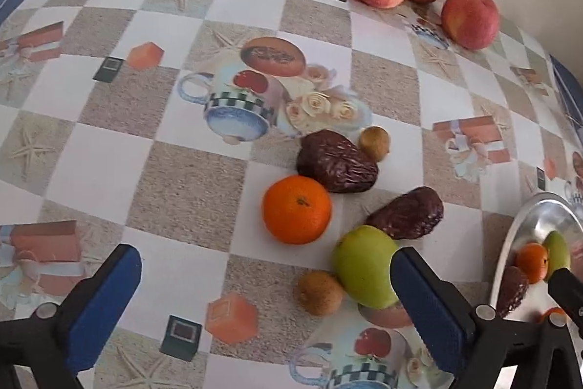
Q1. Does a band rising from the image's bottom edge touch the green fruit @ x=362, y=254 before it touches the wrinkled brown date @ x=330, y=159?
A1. yes

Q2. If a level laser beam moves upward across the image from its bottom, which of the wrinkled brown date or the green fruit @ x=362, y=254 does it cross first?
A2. the green fruit

